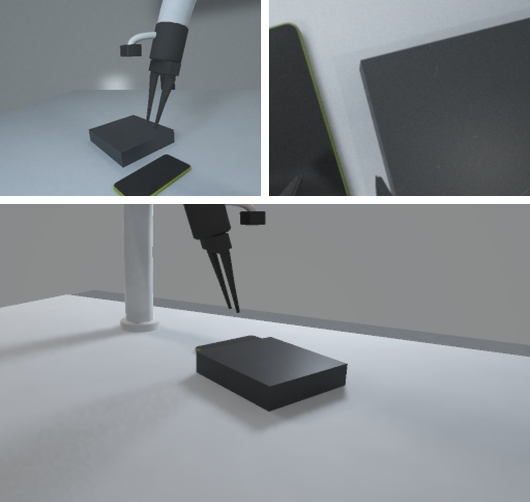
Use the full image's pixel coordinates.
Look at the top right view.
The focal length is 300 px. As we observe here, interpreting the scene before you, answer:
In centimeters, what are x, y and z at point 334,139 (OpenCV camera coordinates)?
(-5.4, 3.5, 24.1)

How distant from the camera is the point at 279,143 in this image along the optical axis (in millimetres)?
225

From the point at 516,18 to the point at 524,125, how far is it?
10.2 centimetres

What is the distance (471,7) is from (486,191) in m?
0.153

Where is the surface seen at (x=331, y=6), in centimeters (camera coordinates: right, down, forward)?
(-5.8, -7.9, 24.9)

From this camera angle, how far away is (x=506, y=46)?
22.8cm

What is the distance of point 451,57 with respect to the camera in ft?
0.723

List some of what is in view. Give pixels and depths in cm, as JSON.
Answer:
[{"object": "phone", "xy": [279, 122], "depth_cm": 22.7}, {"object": "box", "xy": [496, 129], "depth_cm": 22.1}]

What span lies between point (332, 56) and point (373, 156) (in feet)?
0.297

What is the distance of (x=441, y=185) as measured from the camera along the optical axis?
8.34 inches

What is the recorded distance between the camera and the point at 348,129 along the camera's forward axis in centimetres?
24.3

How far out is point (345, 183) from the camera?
9.13 inches

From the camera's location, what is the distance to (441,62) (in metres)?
0.219

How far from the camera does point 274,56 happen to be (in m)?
0.230

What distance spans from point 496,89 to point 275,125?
0.170 meters
